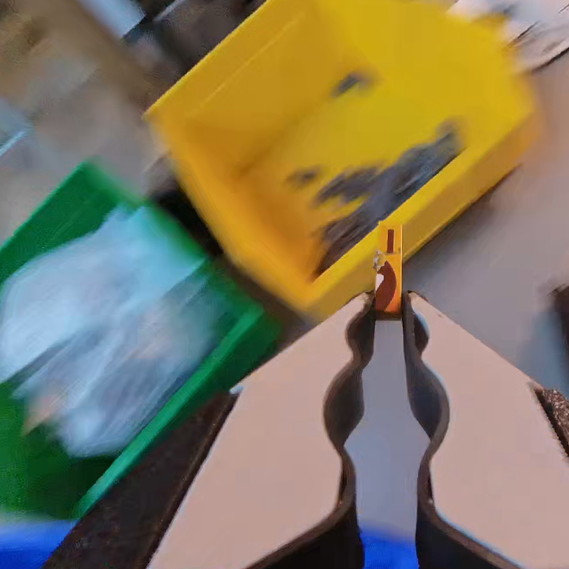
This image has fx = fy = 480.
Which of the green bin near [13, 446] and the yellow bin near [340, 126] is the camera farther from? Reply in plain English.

The yellow bin is further.

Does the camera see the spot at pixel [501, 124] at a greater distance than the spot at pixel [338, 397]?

Yep.

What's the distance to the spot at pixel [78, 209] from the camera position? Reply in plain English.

The depth is 55.8 cm.

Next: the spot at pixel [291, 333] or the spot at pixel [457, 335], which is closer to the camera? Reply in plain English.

The spot at pixel [457, 335], by the look of it.

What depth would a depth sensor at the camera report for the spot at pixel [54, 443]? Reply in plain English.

43.3 cm, roughly.

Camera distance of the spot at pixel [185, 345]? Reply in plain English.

I'd say 35.9 cm.

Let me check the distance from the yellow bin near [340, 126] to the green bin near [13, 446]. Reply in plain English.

Roughly 40.3 cm in a straight line.

